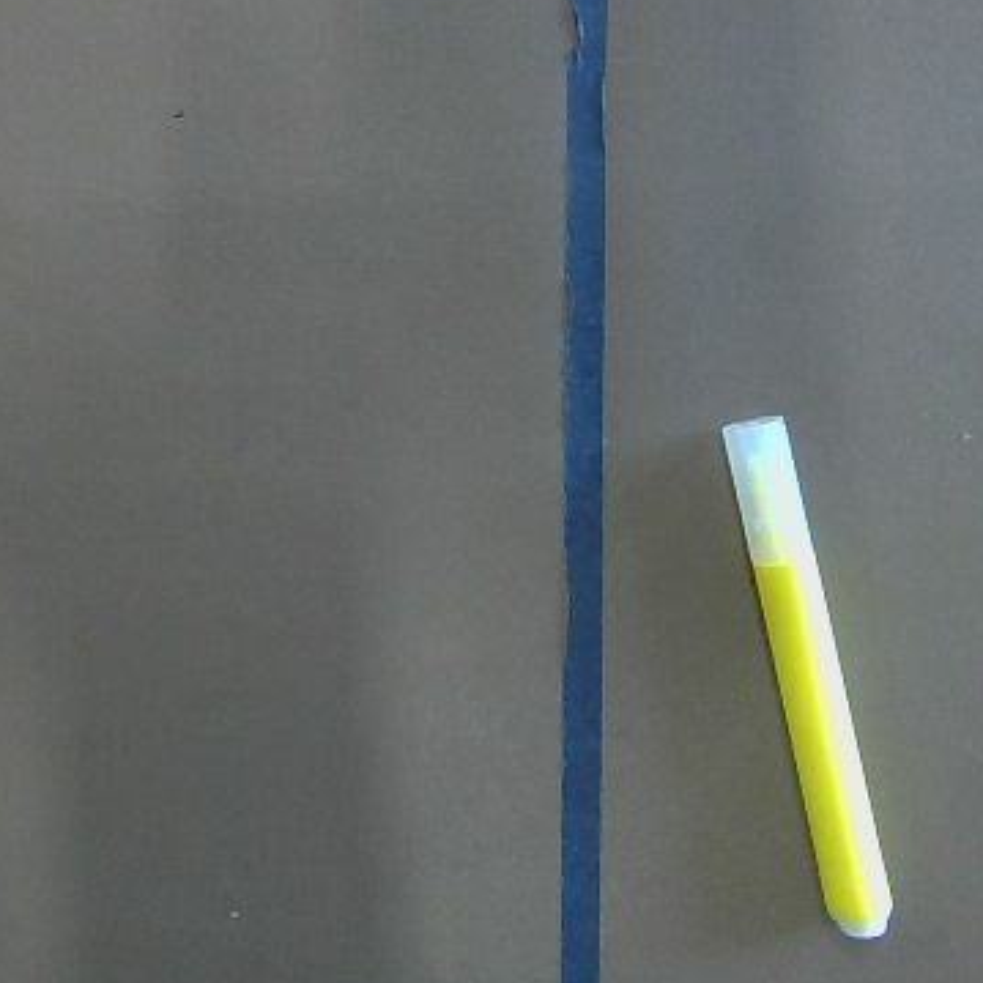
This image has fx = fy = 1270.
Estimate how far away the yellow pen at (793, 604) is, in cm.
32.8
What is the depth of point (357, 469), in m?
0.343
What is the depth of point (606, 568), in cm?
33.6
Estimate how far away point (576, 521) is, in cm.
33.7
